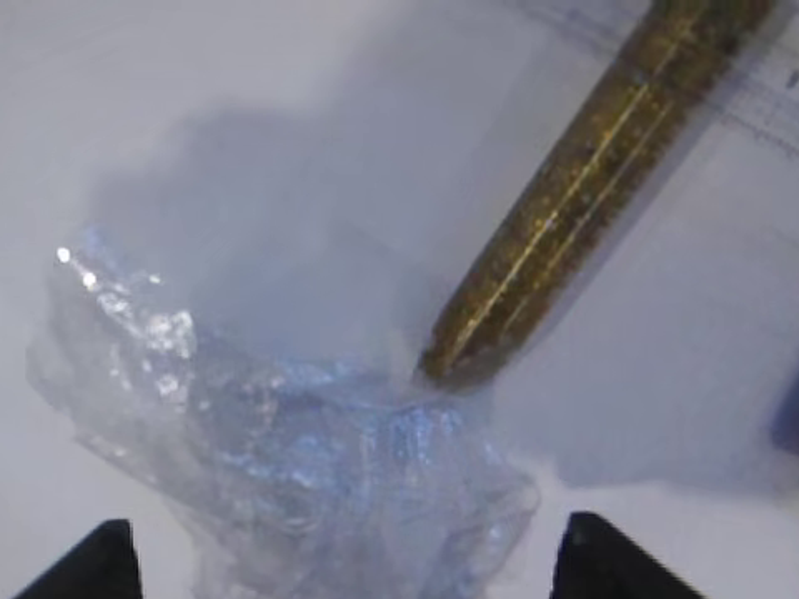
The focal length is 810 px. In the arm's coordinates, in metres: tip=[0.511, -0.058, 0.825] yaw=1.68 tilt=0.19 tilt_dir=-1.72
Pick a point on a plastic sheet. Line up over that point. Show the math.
Plastic sheet: at (297, 533)
Going straight down, the gripper lands at: (371, 439)
Error right in the picture ≈ -0.014 m
Error up in the picture ≈ -0.021 m
Picture right, in the arm's axes = (cos(yaw), sin(yaw)) = (cos(1.68), sin(1.68)) = (-0.109, 0.994)
Picture up, in the arm's axes = (-sin(yaw), cos(yaw)) = (-0.994, -0.109)
Move = error right × picture right + error up × picture up = -0.014 × (-0.109, 0.994) + (-0.021) × (-0.994, -0.109) = (0.022, -0.012) m
Goal = tip + move = (0.511, -0.058) + (0.022, -0.012) = (0.533, -0.070) m
Distance to move = √(0.022² + (-0.012)²) = 0.025 m
Lined up before moving (within 0.02 m)? 0.025 ≥ 0.02, so no
